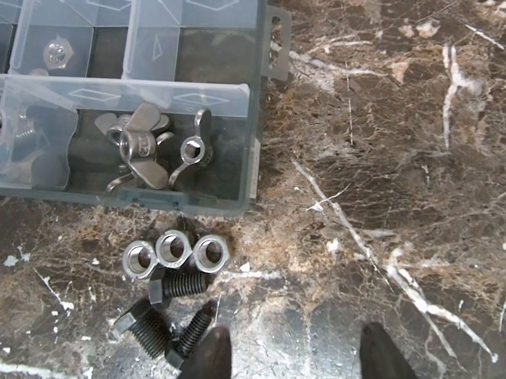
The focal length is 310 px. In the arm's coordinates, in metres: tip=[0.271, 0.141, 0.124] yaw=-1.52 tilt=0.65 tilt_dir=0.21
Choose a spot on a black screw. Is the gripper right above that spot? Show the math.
Black screw: pixel (182, 348)
Spot straight below the gripper: (315, 277)
Offset right in the picture: about -0.084 m
Offset up in the picture: about -0.039 m
Picture right, in the arm's axes = (cos(yaw), sin(yaw)) = (cos(-1.52), sin(-1.52)) = (0.051, -0.999)
Picture up, in the arm's axes = (-sin(yaw), cos(yaw)) = (0.999, 0.051)
Move = offset right * picture right + offset up * picture up = -0.084 * (0.051, -0.999) + (-0.039) * (0.999, 0.051) = (-0.043, 0.082) m
New position = tip + move = (0.271, 0.141) + (-0.043, 0.082) = (0.228, 0.223) m
Distance to move = sqrt((-0.043)^2 + 0.082^2) = 0.093 m
Lined up (within 0.02 m)? 0.093 >= 0.02, so no
